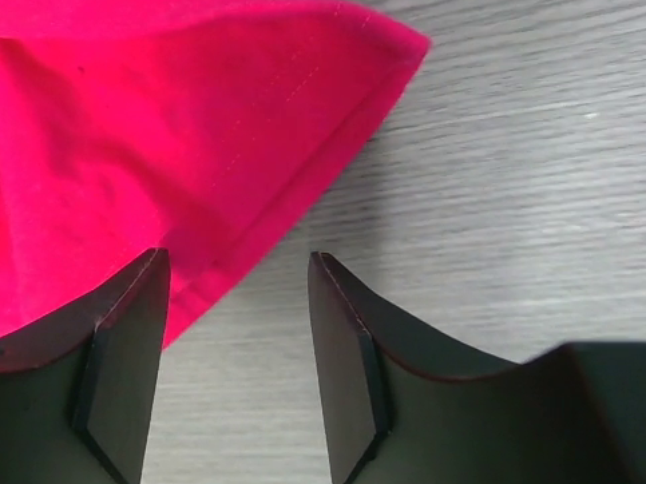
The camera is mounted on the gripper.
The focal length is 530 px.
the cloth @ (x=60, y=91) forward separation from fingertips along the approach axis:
4.3 cm
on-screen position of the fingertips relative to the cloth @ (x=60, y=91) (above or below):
below
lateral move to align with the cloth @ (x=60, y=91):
left by 5.3 cm
